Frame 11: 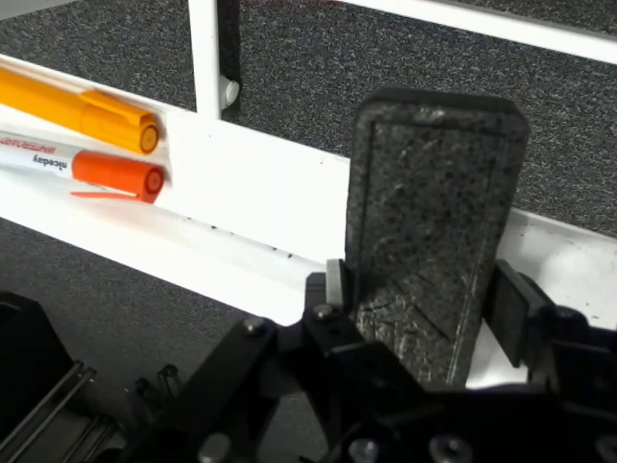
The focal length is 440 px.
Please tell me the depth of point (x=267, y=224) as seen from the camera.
21.3 cm
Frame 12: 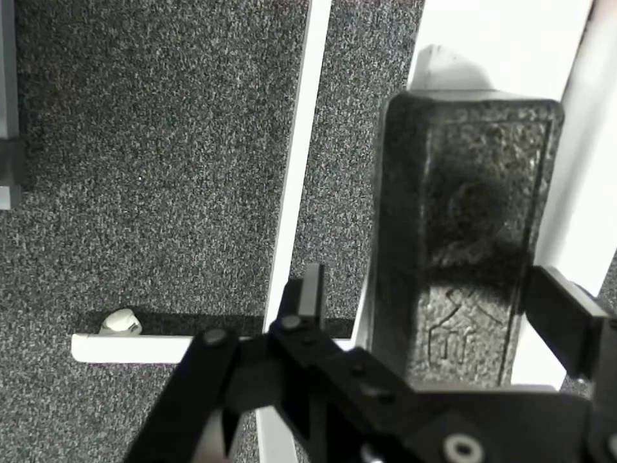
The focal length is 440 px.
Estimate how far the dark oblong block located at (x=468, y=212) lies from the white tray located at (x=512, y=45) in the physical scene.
6.5 cm
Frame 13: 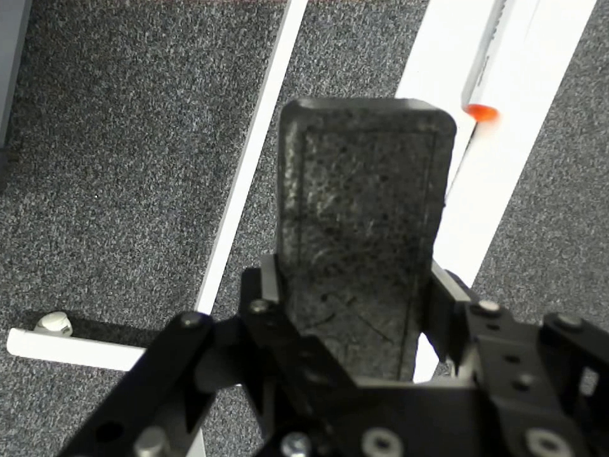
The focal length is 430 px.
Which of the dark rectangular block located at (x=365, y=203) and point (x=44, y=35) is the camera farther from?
Point (x=44, y=35)
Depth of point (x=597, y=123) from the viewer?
135.4 cm
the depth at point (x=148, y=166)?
96.4 cm
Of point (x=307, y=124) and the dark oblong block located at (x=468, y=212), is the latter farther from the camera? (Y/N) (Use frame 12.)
N
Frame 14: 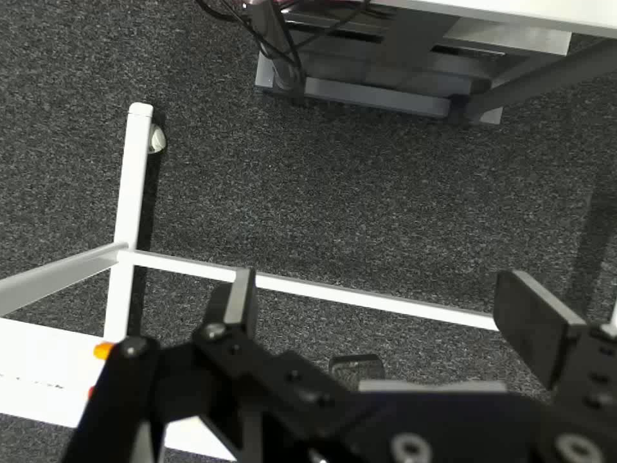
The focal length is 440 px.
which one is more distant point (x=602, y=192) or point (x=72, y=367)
Point (x=602, y=192)
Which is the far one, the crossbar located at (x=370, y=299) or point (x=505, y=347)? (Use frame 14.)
Point (x=505, y=347)
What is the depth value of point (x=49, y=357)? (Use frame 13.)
90.6 cm
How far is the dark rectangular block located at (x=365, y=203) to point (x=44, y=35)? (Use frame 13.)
95.6 cm
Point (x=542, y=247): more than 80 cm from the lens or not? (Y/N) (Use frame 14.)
Y
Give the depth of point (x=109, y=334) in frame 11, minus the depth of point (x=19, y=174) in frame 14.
99.5 cm
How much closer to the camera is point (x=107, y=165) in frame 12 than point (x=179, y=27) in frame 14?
26.5 cm
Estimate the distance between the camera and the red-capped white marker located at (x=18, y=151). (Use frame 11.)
23.1 cm
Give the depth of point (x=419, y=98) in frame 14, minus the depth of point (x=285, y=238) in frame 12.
25.3 cm
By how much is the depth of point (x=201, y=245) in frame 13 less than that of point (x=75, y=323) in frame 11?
121.1 cm
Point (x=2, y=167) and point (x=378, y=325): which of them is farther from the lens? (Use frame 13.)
Point (x=2, y=167)
